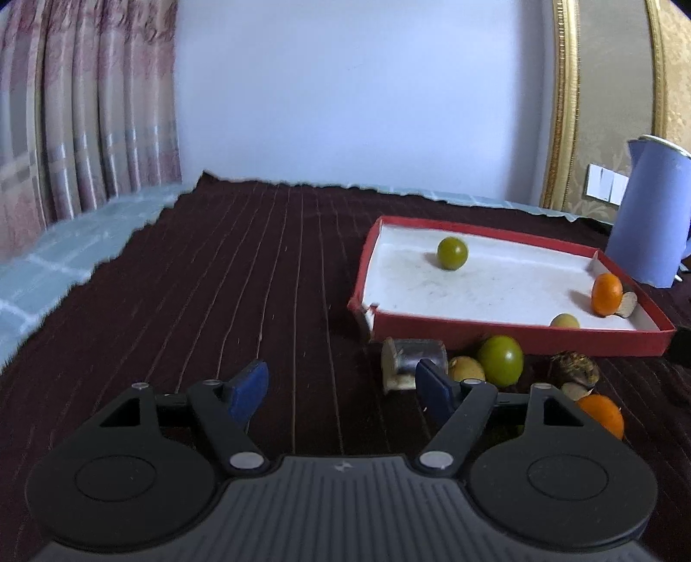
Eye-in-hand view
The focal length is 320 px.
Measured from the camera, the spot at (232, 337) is 224 millimeters away.
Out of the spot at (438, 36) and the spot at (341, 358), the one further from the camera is the spot at (438, 36).
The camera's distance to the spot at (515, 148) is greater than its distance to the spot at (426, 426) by 590 millimeters.
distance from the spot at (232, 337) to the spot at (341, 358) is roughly 81 millimeters
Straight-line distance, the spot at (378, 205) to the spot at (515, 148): 549 millimeters.
